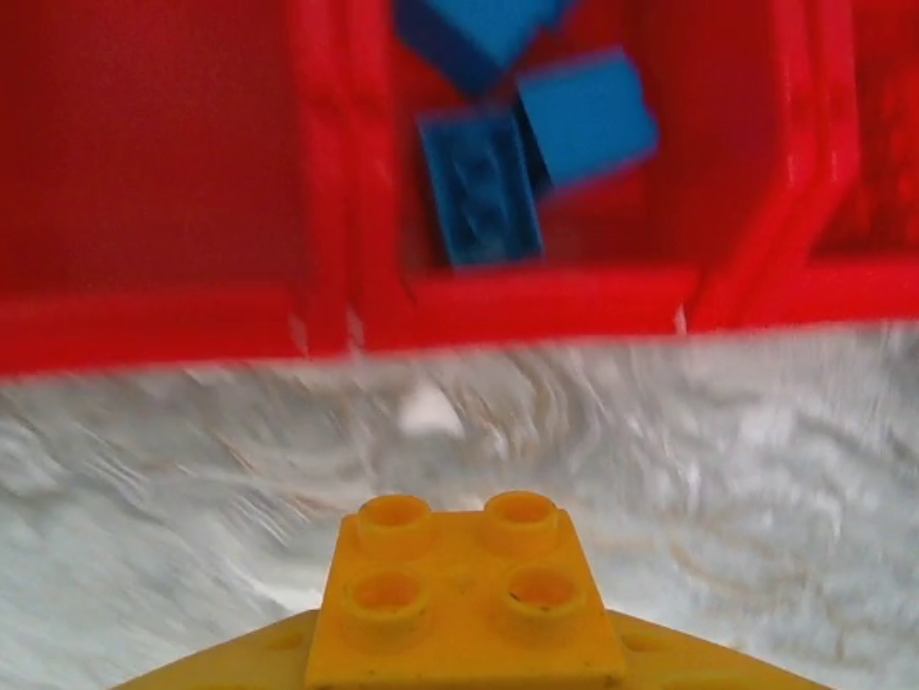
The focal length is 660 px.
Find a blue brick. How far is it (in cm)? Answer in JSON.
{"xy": [486, 208], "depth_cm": 21.2}
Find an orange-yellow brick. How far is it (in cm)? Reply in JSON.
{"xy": [464, 670], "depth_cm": 6.7}
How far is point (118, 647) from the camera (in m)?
0.217
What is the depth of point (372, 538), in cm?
8.4
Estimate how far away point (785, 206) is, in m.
0.177
